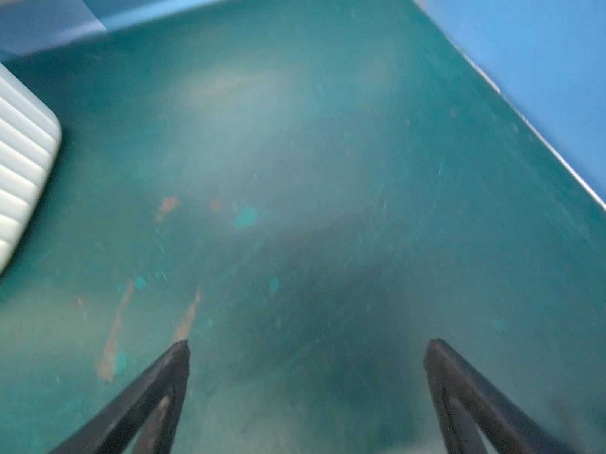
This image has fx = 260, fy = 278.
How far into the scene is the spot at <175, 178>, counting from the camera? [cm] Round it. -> 22 centimetres
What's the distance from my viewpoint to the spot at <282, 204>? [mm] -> 197 millimetres
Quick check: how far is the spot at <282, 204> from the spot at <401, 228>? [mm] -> 88 millimetres
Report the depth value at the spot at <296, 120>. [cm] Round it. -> 23 centimetres
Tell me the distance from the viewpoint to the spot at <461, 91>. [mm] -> 223 millimetres
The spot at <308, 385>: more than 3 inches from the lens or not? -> yes
